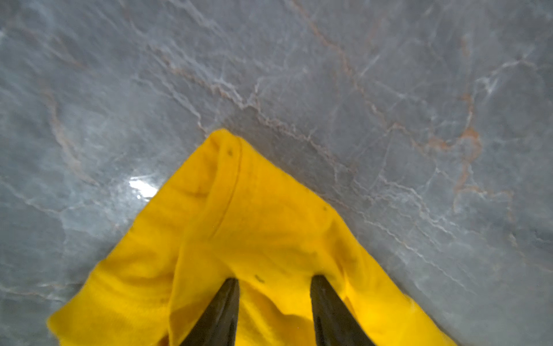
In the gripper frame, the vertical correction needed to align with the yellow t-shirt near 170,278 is 0.017 m up.
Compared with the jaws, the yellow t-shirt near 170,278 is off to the left.
